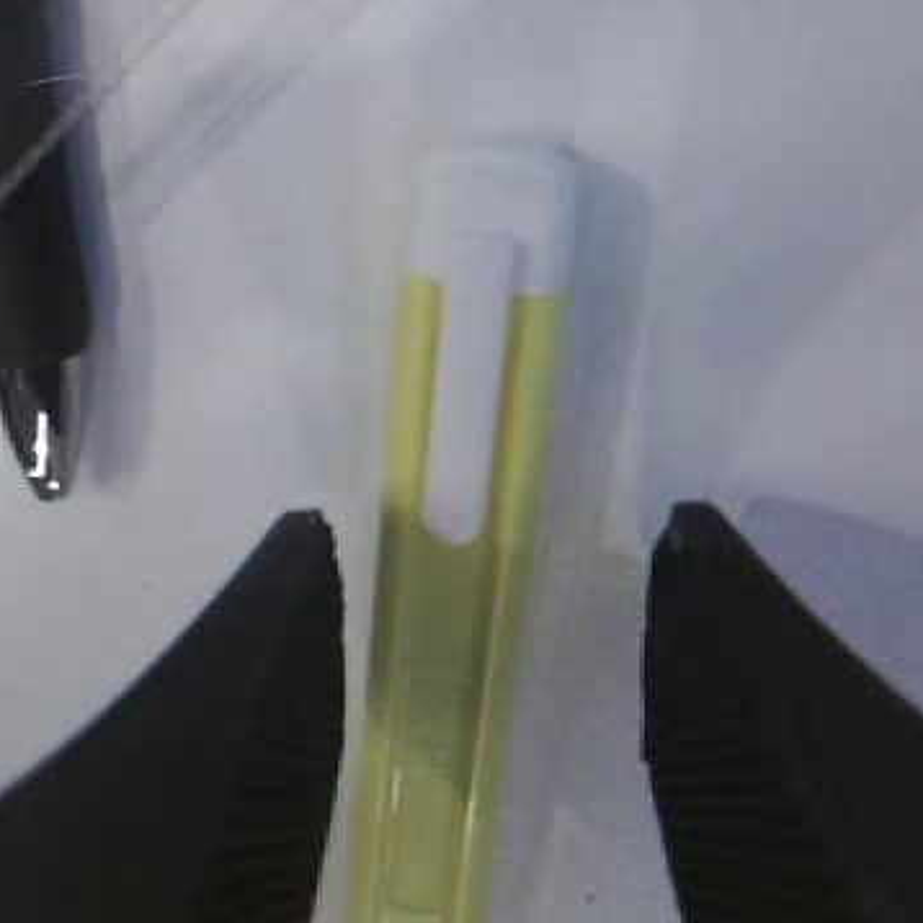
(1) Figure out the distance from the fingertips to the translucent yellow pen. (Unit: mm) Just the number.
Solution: 8
